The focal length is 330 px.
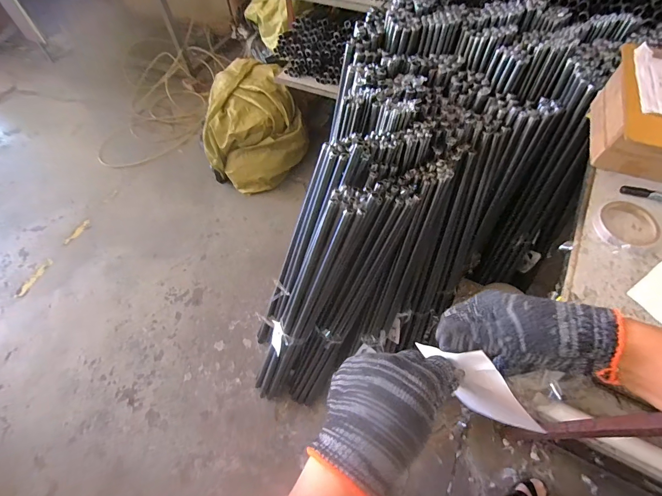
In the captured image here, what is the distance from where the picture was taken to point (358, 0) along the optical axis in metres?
1.06

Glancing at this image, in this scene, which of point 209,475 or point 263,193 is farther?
point 263,193

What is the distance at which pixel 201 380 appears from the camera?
1253mm

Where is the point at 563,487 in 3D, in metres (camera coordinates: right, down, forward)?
(0.719, 0.741, 1.027)

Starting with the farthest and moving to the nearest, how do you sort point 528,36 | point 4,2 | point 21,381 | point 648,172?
point 4,2
point 21,381
point 528,36
point 648,172

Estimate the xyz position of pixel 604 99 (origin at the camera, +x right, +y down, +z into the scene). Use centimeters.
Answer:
(54.7, -29.7, 66.3)

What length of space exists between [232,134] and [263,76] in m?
0.33

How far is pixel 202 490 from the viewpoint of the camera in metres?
1.09

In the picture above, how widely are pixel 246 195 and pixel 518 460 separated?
4.919 ft

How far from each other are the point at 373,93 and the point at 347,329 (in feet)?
2.09

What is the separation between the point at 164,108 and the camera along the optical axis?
1.96m

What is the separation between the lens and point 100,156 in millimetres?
1885

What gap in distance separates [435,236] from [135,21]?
86.91 inches

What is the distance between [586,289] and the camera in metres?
0.52

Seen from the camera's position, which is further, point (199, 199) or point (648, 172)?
point (199, 199)

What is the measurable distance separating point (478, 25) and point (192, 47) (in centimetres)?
181.2

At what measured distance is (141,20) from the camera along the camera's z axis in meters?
1.94

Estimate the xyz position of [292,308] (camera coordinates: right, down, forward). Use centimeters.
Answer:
(-10.7, 16.6, 91.5)

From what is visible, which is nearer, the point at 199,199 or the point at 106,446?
the point at 106,446

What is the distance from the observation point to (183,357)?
4.228ft

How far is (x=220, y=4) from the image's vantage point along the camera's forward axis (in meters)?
2.31

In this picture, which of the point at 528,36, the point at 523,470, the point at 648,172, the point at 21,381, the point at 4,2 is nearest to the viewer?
the point at 648,172

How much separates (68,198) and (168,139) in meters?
0.60
